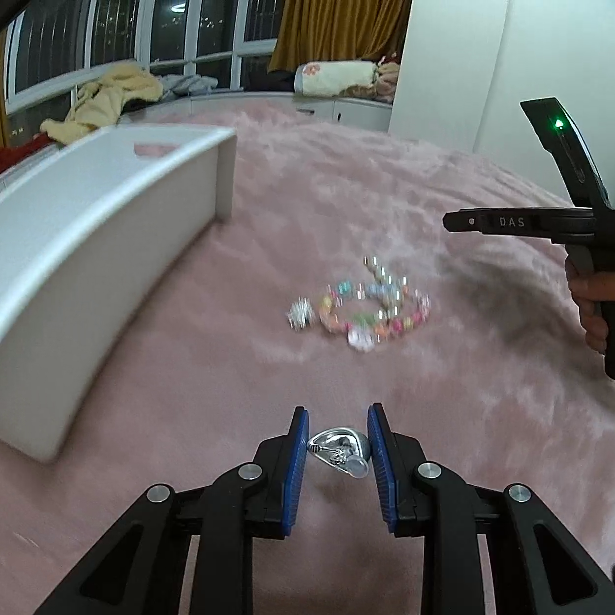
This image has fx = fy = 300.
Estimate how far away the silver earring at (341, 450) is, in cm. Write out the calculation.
Real span ≈ 1.6 cm
Edge pixels: (333, 467), (352, 428)
Apparent span = √((352 − 333)² + (467 − 428)²) = 43 px
Distance = focal length × real span / apparent span = 300 × 1.6 / 43 = 11.2 cm
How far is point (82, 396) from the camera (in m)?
0.144
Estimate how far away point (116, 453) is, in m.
0.131
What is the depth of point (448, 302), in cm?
23.9
